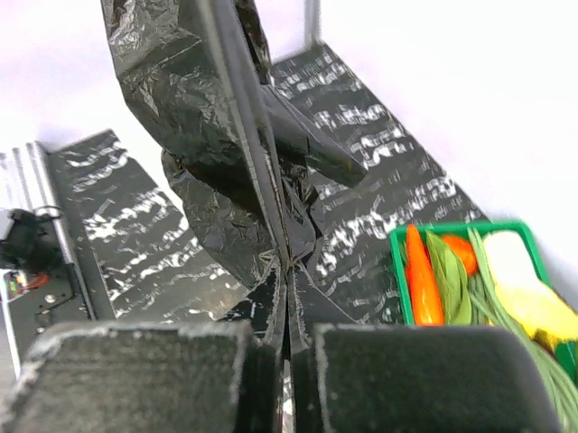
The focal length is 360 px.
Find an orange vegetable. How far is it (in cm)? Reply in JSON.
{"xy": [426, 301], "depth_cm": 54.7}
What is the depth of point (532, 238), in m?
0.611
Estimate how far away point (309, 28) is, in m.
0.918
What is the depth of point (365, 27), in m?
0.761
